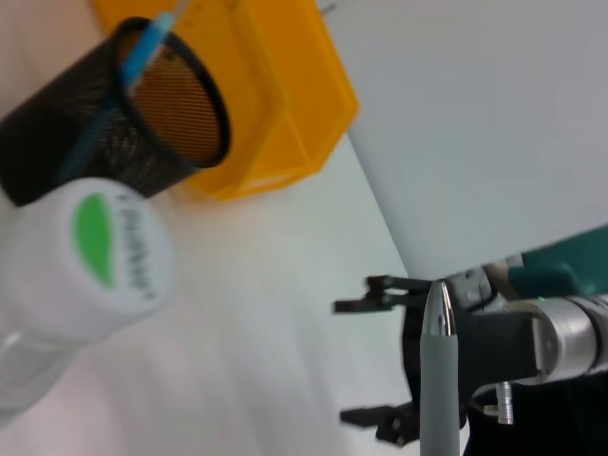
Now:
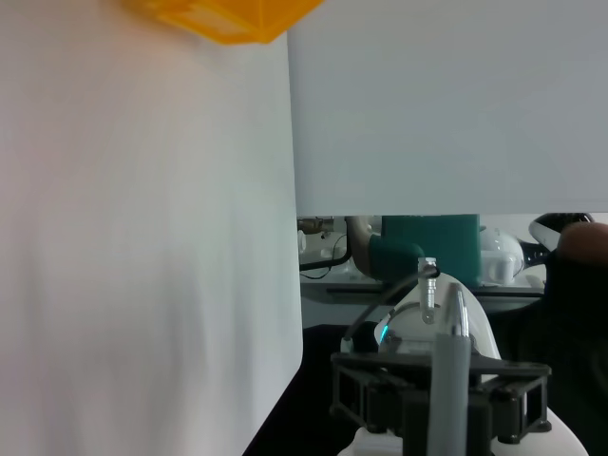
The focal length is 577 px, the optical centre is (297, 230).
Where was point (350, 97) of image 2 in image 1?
[423, 163]
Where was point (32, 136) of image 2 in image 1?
[154, 338]
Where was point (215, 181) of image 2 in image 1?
[319, 296]
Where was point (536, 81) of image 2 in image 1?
[597, 83]
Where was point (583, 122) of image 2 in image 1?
out of view
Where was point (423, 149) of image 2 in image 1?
[511, 185]
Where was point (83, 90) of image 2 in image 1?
[182, 282]
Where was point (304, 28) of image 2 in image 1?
[360, 121]
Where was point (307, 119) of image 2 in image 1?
[392, 196]
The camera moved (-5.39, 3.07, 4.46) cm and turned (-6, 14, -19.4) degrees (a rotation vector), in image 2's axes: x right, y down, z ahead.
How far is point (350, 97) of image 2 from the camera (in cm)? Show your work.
Same point in image 1: (423, 163)
Lens distortion: small
Without the rotation = (423, 163) rotated by (6, -14, 19.4) degrees = (308, 126)
Shift in x = 308 - 350 = -42 px
Pixels from centre = 308 - 297 = 11 px
Depth = (focal length · move right - pixels from centre · move ahead) / shift = (577 · (-5.39) - 11 · 4.46) / (-42) = (-3110.03 - 49.06) / (-42) = -3159.09 / (-42) = 75.2 cm
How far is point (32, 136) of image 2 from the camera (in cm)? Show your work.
Same point in image 1: (154, 338)
Lens distortion: small
Without the rotation = (154, 338) rotated by (6, -14, 19.4) degrees = (-25, 202)
Shift in y = 202 - 136 = 66 px
Pixels from centre = 202 - 230 = -28 px
Depth = (focal length · move down - pixels from centre · move ahead) / shift = (577 · 3.07 - (-28) · 4.46) / 66 = (1771.39 - (-124.88)) / 66 = 1896.27 / 66 = 28.7 cm
